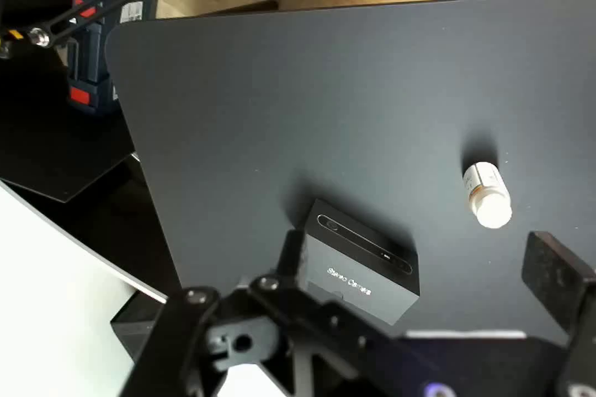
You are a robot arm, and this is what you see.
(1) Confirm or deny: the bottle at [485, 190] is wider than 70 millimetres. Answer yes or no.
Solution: No.
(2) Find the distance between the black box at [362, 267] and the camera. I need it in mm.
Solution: 594
